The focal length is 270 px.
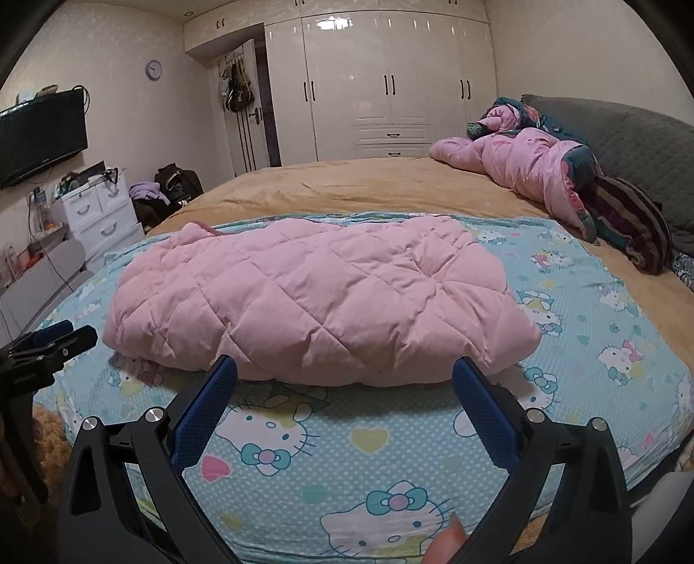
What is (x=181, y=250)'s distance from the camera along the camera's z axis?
0.408m

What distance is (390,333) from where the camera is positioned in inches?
8.76

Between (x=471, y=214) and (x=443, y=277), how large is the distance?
497 mm

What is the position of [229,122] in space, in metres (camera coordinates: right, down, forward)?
(-1.488, -2.094, 2.738)

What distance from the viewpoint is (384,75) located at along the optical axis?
2.011 m

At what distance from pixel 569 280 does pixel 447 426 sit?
40.5 centimetres

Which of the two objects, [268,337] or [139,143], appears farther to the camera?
[139,143]

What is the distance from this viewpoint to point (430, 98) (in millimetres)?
2105

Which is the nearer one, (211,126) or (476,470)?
(476,470)

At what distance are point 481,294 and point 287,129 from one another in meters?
2.786

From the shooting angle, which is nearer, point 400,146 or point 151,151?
point 151,151

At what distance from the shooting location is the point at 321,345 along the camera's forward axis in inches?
8.95

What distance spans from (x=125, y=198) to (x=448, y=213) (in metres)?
1.870

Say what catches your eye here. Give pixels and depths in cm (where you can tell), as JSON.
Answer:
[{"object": "sheet", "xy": [369, 455], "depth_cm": 19.9}, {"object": "wall TV", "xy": [41, 134]}]

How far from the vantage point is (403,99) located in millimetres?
2148

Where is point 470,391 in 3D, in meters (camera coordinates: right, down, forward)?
(0.050, 0.042, 0.091)

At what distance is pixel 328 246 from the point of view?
323 mm

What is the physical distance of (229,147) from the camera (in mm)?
2983
